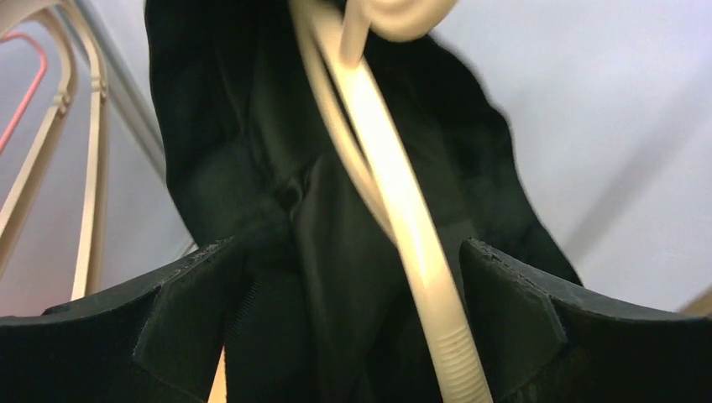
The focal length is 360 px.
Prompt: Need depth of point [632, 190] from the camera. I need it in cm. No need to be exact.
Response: 34 centimeters or so.

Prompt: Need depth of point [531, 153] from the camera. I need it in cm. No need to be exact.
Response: 35 centimeters or so.

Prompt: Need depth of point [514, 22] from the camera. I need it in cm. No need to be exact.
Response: 28 centimeters or so.

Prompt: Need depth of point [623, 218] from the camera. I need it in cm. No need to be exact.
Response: 36 centimeters or so.

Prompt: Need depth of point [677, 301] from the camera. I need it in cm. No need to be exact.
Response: 42 centimeters or so.

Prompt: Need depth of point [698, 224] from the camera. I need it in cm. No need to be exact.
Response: 34 centimeters or so.

